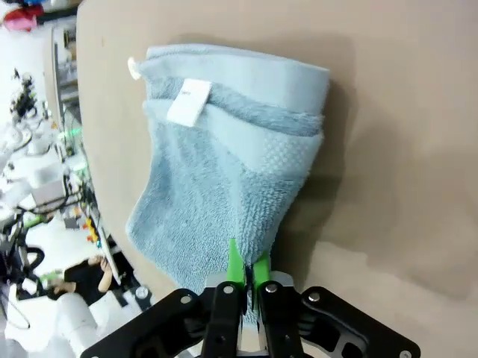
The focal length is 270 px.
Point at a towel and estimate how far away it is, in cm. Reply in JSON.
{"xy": [188, 221], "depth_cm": 20.5}
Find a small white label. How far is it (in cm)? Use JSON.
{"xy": [184, 111], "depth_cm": 16.3}
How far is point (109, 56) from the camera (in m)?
0.321
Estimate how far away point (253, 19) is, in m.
0.135
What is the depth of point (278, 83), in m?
0.112
